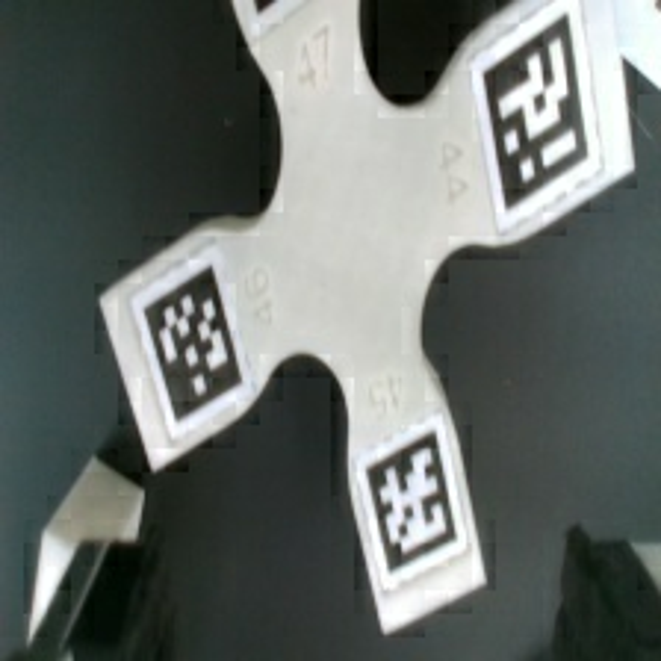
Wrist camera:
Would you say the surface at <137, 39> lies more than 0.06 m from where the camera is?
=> Yes
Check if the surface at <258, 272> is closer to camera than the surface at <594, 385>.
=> Yes
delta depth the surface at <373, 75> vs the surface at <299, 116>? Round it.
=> The gap is 0.03 m.
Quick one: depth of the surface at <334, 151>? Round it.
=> 0.11 m from the camera.
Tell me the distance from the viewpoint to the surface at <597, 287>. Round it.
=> Looks like 0.16 m.
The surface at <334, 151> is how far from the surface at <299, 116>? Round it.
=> Somewhere around 0.01 m.
